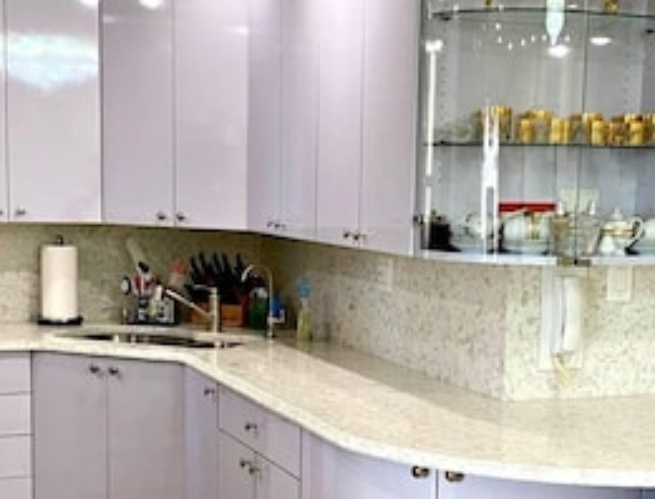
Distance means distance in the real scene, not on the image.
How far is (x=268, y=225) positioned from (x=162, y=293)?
2.77ft

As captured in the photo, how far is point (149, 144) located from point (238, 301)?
733 millimetres

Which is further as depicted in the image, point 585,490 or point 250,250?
point 250,250

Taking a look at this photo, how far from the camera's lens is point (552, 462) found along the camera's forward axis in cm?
282

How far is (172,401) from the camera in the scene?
178 inches

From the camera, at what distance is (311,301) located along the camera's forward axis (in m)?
4.90

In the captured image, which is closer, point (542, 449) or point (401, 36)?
point (542, 449)

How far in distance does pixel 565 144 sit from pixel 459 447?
0.87 metres

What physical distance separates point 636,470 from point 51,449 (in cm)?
254

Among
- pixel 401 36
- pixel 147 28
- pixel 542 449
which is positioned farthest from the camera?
pixel 147 28

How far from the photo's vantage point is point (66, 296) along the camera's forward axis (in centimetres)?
511

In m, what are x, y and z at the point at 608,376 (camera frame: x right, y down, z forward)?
(0.80, 0.36, 3.71)

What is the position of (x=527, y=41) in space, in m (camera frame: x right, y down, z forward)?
(0.51, -0.52, 3.34)

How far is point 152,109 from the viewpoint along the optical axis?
489cm

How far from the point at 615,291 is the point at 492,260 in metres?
0.60

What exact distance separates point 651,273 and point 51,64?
7.87 feet

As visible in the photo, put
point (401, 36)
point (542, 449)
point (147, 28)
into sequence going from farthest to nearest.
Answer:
1. point (147, 28)
2. point (401, 36)
3. point (542, 449)

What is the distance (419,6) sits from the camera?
3.39m

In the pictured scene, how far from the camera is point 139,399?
15.0 ft

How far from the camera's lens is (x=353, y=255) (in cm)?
457

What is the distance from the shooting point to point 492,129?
3.37m

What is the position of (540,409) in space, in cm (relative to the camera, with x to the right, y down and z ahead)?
(57, 43, 347)

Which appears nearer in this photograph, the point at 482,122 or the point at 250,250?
the point at 482,122
